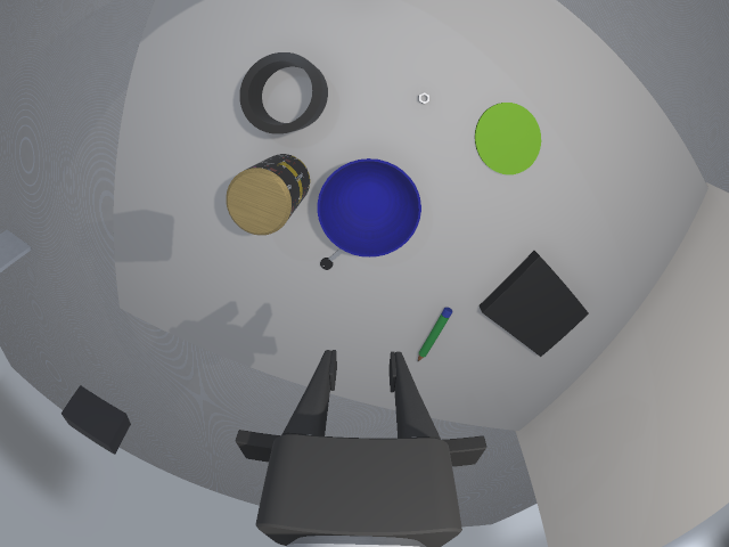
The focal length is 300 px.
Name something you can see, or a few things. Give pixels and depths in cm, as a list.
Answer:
- key (329, 260): 44.1 cm
- marker (435, 332): 49.2 cm
- coaster (507, 138): 34.2 cm
- bowl (369, 207): 39.9 cm
- can (268, 194): 28.4 cm
- box (534, 305): 45.4 cm

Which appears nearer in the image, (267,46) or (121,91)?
(267,46)

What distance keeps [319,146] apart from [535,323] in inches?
17.95

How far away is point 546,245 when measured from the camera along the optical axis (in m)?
0.422

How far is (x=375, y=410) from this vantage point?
5.663 ft

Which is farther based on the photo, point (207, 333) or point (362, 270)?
point (207, 333)

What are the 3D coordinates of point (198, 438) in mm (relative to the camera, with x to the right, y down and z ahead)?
(-1476, 1466, 2122)

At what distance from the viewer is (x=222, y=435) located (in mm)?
2039

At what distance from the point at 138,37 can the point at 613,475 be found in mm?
2028

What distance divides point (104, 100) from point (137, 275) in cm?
111.3

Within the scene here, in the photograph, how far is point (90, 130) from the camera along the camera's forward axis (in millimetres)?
881

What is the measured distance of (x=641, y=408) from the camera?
0.387 meters

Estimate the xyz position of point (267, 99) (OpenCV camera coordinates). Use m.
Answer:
(-0.125, -0.223, 0.329)

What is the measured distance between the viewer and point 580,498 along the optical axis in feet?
1.356

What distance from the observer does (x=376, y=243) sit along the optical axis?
40.1 cm

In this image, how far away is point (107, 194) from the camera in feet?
3.435

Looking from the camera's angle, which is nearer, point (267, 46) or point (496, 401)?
point (267, 46)

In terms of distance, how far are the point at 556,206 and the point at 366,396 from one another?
51.2 centimetres
